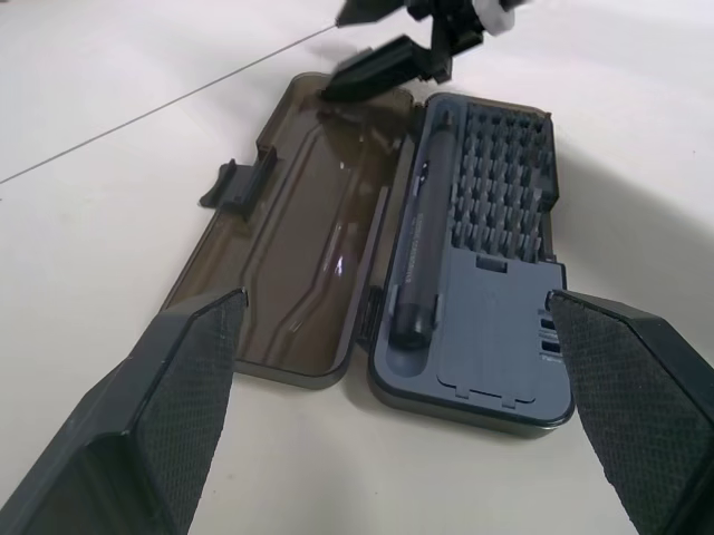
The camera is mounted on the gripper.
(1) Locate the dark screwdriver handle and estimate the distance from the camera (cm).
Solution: (x=418, y=239), 20.2 cm
